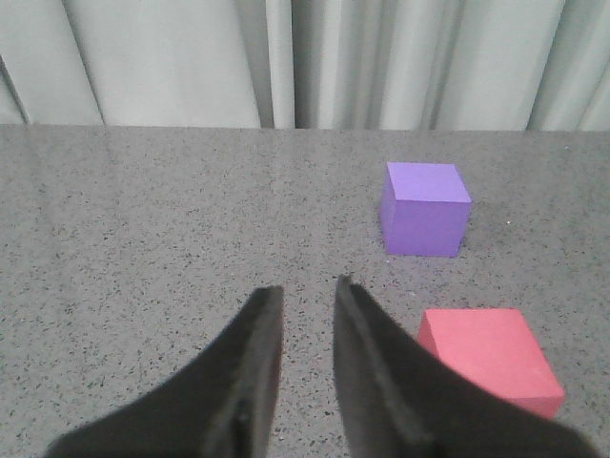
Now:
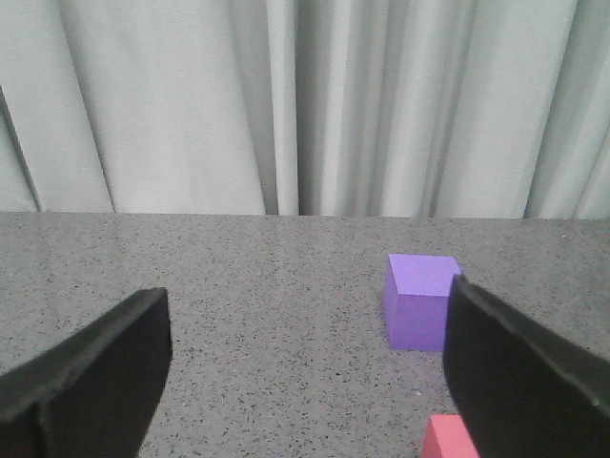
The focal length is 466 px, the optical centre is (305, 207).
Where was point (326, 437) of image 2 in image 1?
[322, 333]
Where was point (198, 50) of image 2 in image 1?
out of view
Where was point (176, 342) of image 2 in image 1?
[173, 248]
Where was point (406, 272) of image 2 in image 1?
[404, 178]
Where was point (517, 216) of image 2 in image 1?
[519, 128]
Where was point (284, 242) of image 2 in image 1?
[280, 155]
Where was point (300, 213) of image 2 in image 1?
[296, 126]
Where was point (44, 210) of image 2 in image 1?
[31, 122]
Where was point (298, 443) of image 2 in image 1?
[295, 338]
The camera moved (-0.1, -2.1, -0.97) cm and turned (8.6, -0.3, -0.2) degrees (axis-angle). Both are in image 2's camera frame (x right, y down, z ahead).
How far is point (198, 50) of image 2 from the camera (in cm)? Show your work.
Same point in image 1: out of view, so can't triangulate
Depth ≈ 53.1 cm
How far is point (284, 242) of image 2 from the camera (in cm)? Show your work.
Same point in image 1: (280, 155)
Lens distortion: small
Without the rotation = (280, 155) rotated by (-8.6, 0.3, 0.2) degrees = (283, 225)
Disparity in y = 225 - 242 = -17 px
Pixels from centre = 225 - 207 = 18 px
Depth = (focal length × move down - pixels from centre × move ahead) / disparity = (466 × (-2.1) - 18 × (-0.97)) / (-17) = (-978.6 - (-17.46)) / (-17) = -961.14 / (-17) = 56.5 cm
